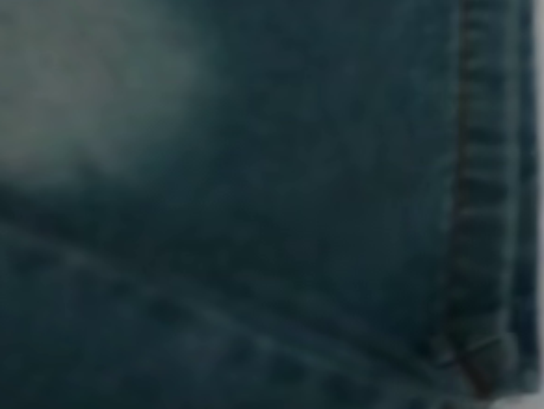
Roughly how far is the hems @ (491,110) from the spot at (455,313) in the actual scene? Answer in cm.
Approx. 6.1 cm
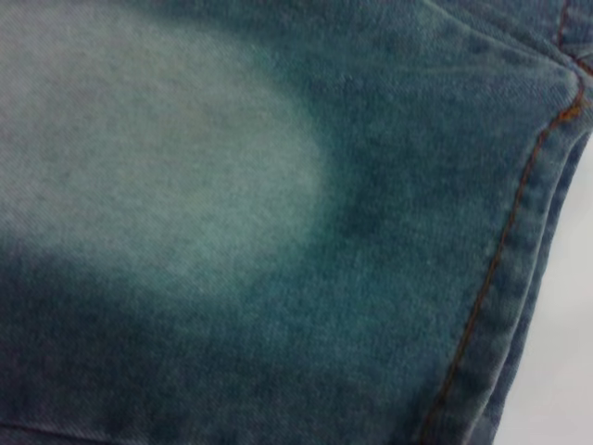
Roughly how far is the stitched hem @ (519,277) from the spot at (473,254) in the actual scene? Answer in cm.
Approx. 1.8 cm
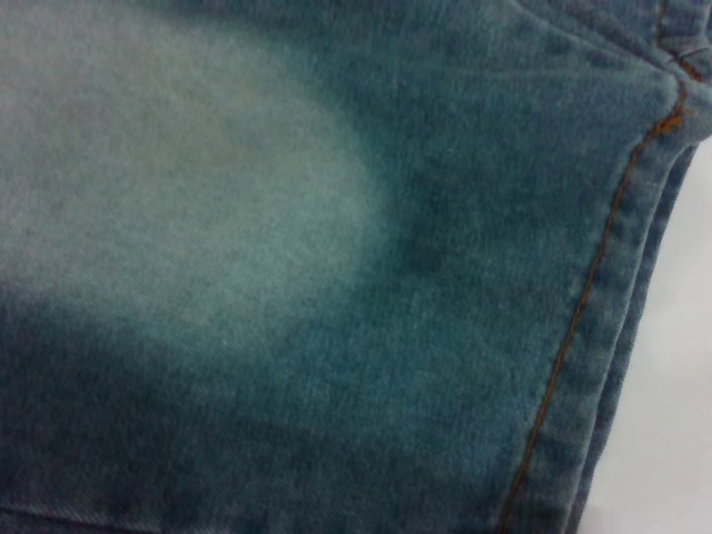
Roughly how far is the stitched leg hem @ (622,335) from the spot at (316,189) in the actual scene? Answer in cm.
Approx. 10.0 cm
